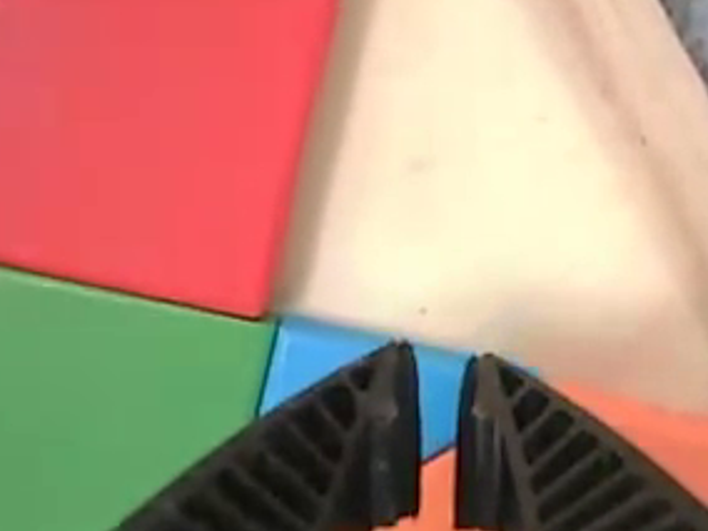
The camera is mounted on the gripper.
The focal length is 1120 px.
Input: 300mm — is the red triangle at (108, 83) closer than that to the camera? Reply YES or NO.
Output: YES
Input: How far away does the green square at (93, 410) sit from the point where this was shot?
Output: That's 5.7in.
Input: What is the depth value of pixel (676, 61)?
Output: The depth is 5.5in.
